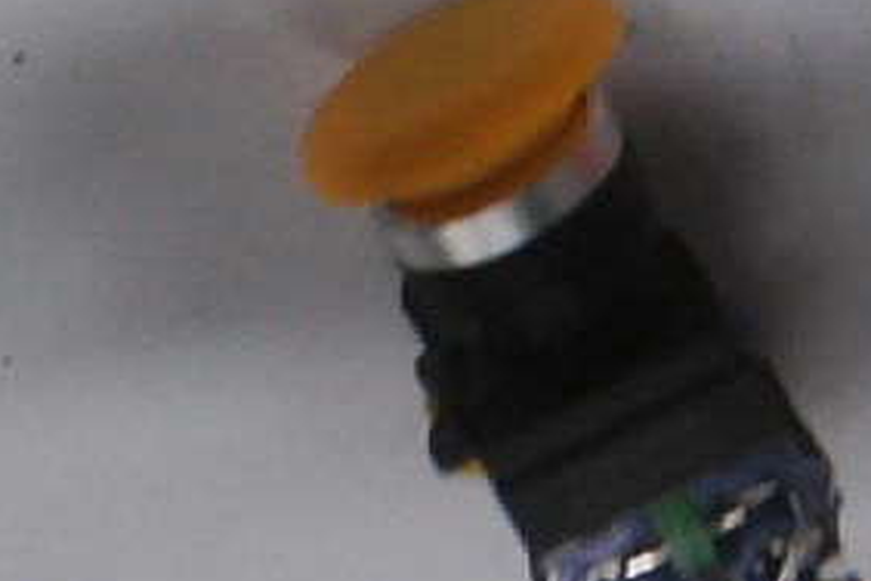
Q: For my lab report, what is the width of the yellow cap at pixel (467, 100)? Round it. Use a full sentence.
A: The yellow cap at pixel (467, 100) measures 4 centimetres across.
